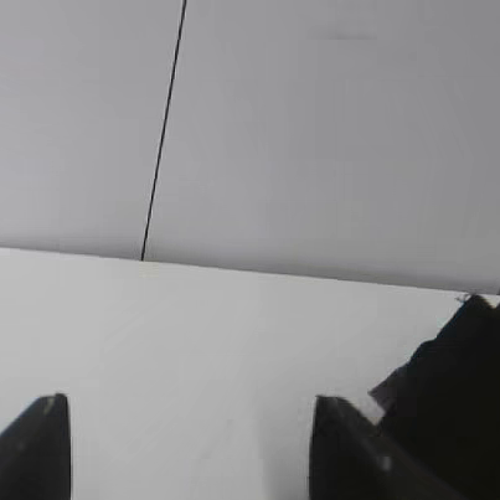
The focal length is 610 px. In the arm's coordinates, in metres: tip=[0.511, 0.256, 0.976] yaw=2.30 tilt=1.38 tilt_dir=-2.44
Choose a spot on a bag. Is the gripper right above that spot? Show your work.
Bag: at (489, 411)
Going straight down, the gripper lands: below the picture
Offset right in the picture ≈ 0.131 m
Offset up in the picture ≈ 0.097 m
Picture right, in the arm's axes = (cos(yaw), sin(yaw)) = (cos(2.30), sin(2.30)) = (-0.666, 0.746)
Picture up, in the arm's axes = (-sin(yaw), cos(yaw)) = (-0.746, -0.666)
Move = offset right × picture right + offset up × picture up = 0.131 × (-0.666, 0.746) + 0.097 × (-0.746, -0.666) = (-0.160, 0.033) m
Target = tip + move = (0.511, 0.256) + (-0.160, 0.033) = (0.351, 0.289) m
Distance to move = √((-0.160)² + 0.033²) = 0.163 m
Lined up (within 0.02 m)? 0.163 ≥ 0.02, so no
